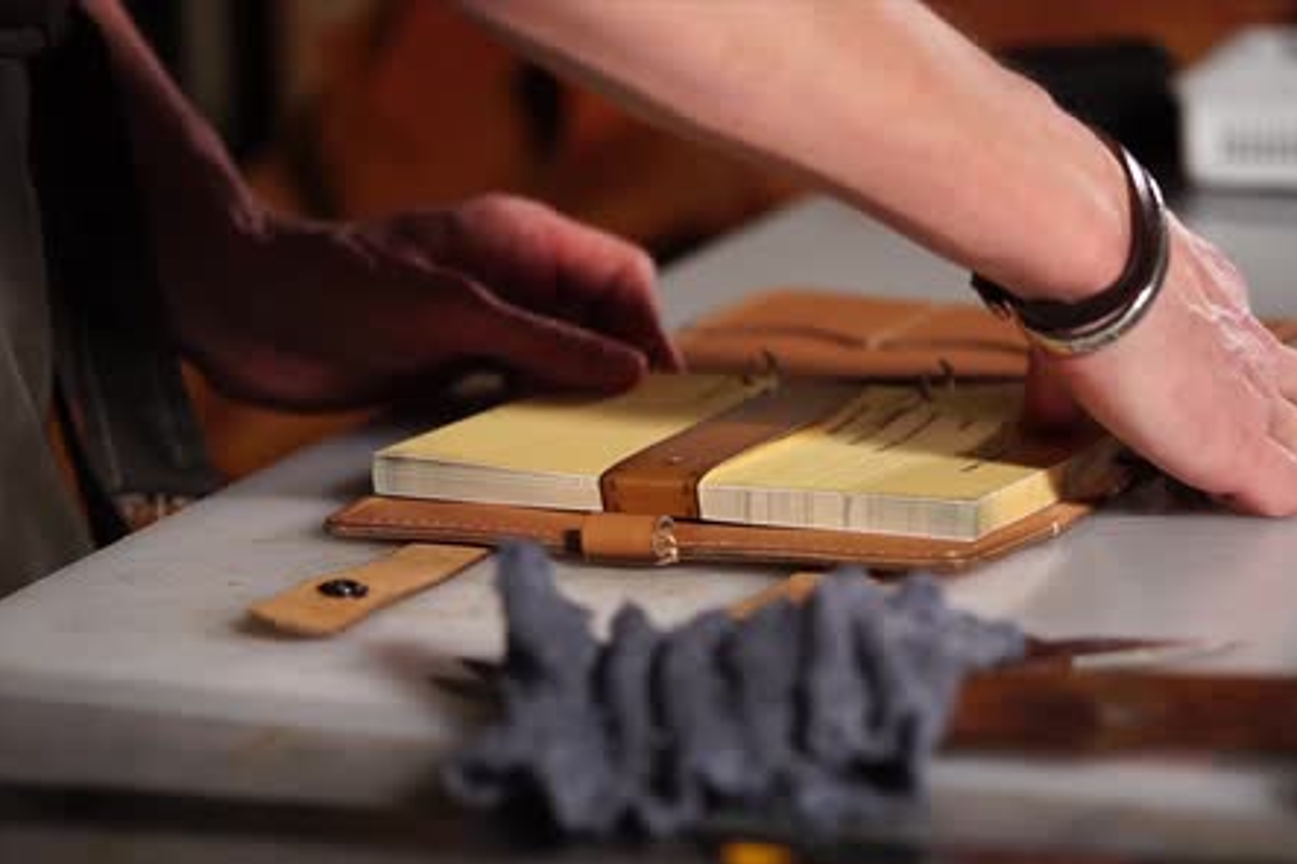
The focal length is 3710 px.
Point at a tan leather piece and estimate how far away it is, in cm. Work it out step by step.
Position in the image: (715, 534)
Opposite edges: (329, 528), (1119, 487)
Span in the image = √((1119 - 329)² + (528 - 487)²) = 791 px
True span ≈ 23.6 cm
Depth = focal length × true span / span in the image = 3710 × 23.6 / 791 = 110.7 cm
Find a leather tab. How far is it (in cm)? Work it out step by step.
Position in the image: (712, 449)
Opposite edges: (604, 505), (850, 388)
Span in the image = √((850 - 604)² + (505 - 388)²) = 272 px
True span ≈ 8.4 cm
Depth = focal length × true span / span in the image = 3710 × 8.4 / 272 = 114.6 cm
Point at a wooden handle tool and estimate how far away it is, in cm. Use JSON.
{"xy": [1163, 713], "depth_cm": 95.2}
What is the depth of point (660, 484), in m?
1.115
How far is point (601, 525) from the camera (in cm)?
110.5
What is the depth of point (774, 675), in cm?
93.0
